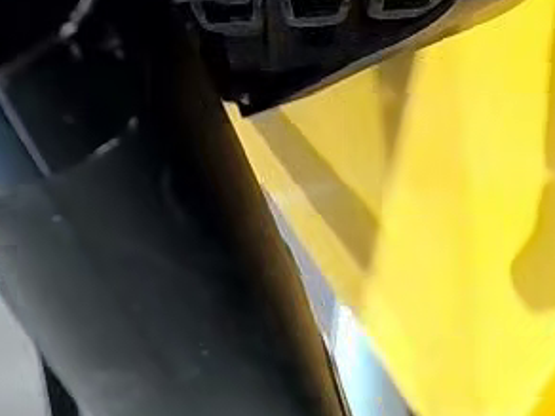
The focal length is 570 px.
is the camera less than 11 cm away from the spot at pixel [232, 139]
(yes/no) Answer: Yes
Which has more distance from the camera: the spot at pixel [403, 211] or the spot at pixel [42, 209]? Answer: spot at pixel [403, 211]
Say the depth of the spot at pixel [166, 413]. [cm] Leave out the unit. Answer: 6.6
How far is the spot at pixel [272, 232] from me, looking through this camera, in cm? Leave out the unit. Answer: 6.6
distance camera the spot at pixel [38, 190]
[cm] Leave out the unit. Answer: 4.7
From where this photo was taken, how far away is the spot at pixel [234, 392], in cm? Leave out the unit. Answer: 6.6
I want to know how far the spot at pixel [234, 392] is from the spot at pixel [166, 413]. [cm] Leave out the unit. Answer: 0.8
